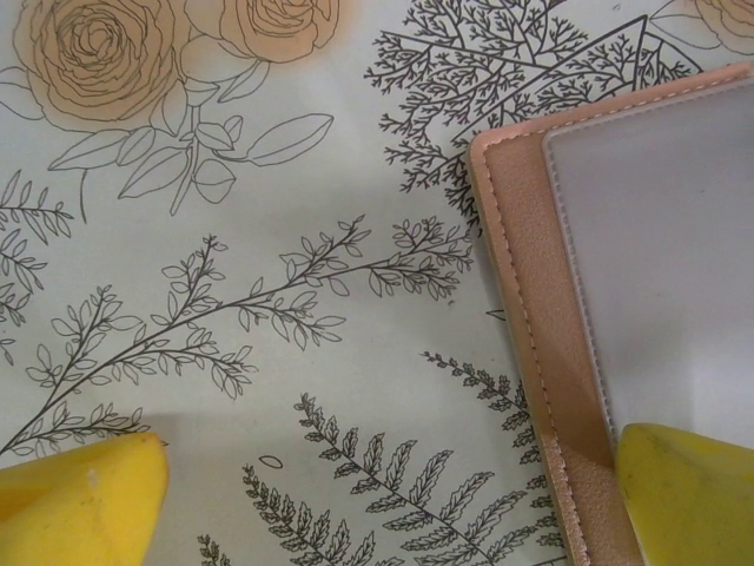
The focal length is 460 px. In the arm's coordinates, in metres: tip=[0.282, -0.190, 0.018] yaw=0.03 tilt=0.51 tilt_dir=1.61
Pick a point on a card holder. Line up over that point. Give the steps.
Card holder: at (616, 201)
Spot straight below the gripper: (389, 444)
Gap right in the picture ≈ 0.050 m
Gap up in the picture ≈ 0.052 m
Picture right, in the arm's axes = (cos(yaw), sin(yaw)) = (cos(0.03), sin(0.03)) = (1.000, 0.030)
Picture up, in the arm's axes = (-sin(yaw), cos(yaw)) = (-0.030, 1.000)
Move = gap right × picture right + gap up × picture up = 0.050 × (1.000, 0.030) + 0.052 × (-0.030, 1.000) = (0.048, 0.053) m
Target = tip + move = (0.282, -0.190) + (0.048, 0.053) = (0.330, -0.137) m
Length of the move = √(0.048² + 0.053²) = 0.072 m
Lined up before moving (within 0.02 m)? 0.072 ≥ 0.02, so no
